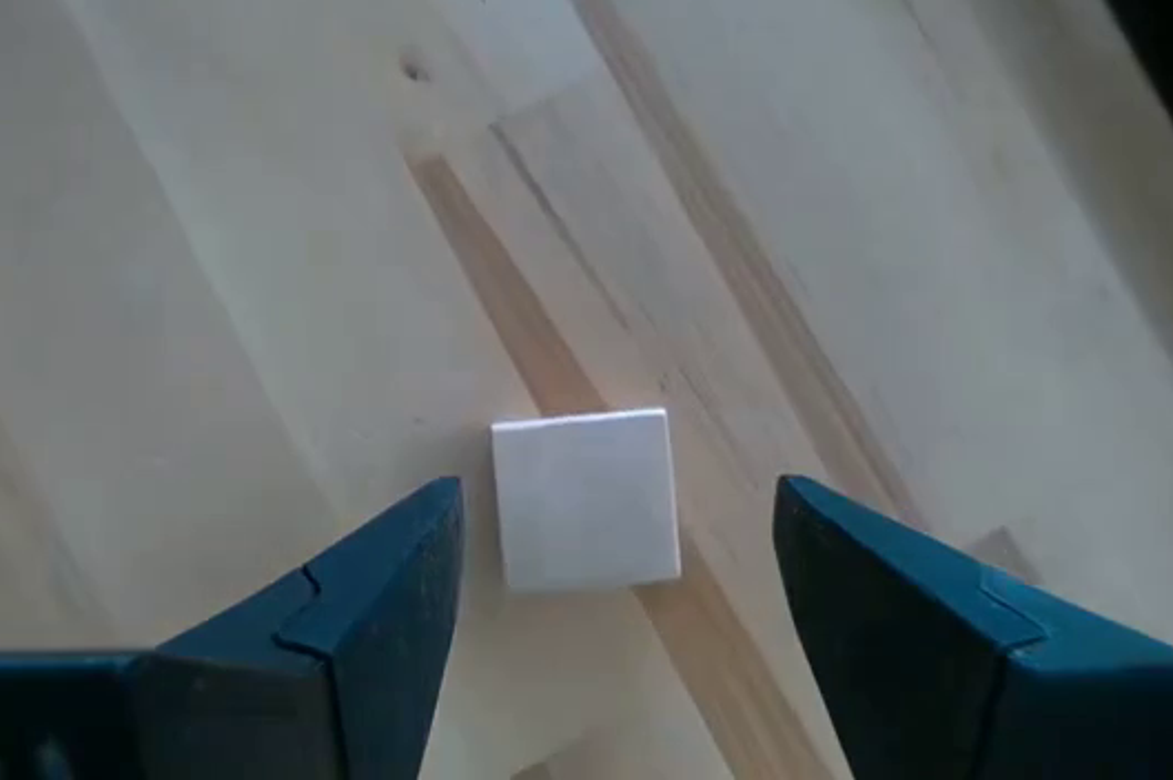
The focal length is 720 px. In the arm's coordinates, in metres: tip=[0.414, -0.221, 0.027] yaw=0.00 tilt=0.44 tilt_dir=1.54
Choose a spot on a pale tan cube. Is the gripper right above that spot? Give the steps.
Pale tan cube: pixel (586, 499)
Where the gripper would land: (615, 493)
Error right in the image ≈ -0.005 m
Error up in the image ≈ -0.001 m
Image right, in the arm's axes = (cos(yaw), sin(yaw)) = (cos(0.00), sin(0.00)) = (1.000, 0.000)
Image up, in the arm's axes = (-sin(yaw), cos(yaw)) = (0.000, 1.000)
Move = error right · image right + error up · image up = -0.005 · (1.000, 0.000) + (-0.001) · (0.000, 1.000) = (-0.005, -0.001) m
Goal = tip + move = (0.414, -0.221) + (-0.005, -0.001) = (0.409, -0.222) m
Distance to move = √((-0.005)² + (-0.001)²) = 0.005 m
Lined up (within 0.02 m)? 0.005 < 0.02, so yes
